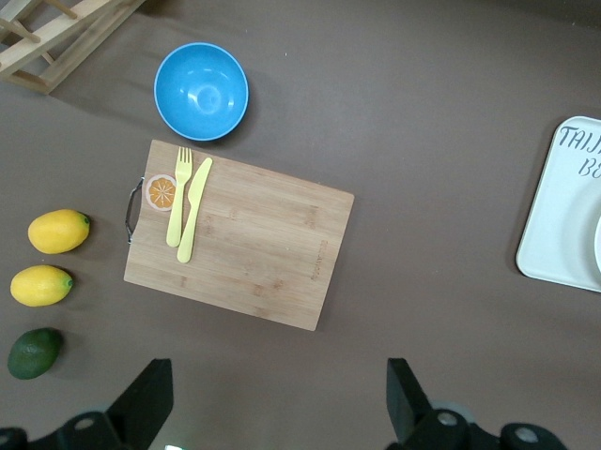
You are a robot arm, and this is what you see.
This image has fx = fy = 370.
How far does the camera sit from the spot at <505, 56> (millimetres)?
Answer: 560 mm
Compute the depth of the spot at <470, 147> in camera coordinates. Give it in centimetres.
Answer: 58.0 cm
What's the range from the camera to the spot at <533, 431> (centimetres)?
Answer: 9.4 cm
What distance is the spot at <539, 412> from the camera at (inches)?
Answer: 25.2 in
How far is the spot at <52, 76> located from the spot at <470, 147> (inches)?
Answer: 25.9 in
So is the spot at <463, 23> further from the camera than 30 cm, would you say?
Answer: Yep
